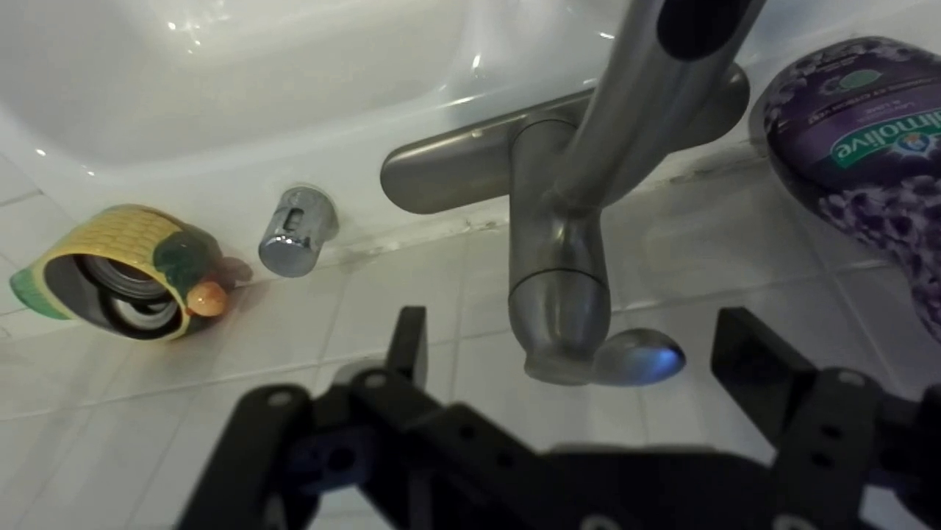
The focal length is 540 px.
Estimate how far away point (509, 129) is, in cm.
36.9
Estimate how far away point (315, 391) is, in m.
0.37
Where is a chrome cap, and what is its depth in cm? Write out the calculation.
Position in the image: (296, 235)
Opposite edges: (271, 219), (324, 244)
Size in the image = sqrt((324 - 271)^2 + (244 - 219)^2) = 59 px
Actual size: about 4.1 cm
Distance from the camera = focal length * actual size / size in the image = 540 * 4.1 / 59 = 37.5 cm
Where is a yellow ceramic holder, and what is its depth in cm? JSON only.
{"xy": [118, 258], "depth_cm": 40.3}
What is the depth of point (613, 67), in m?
0.16
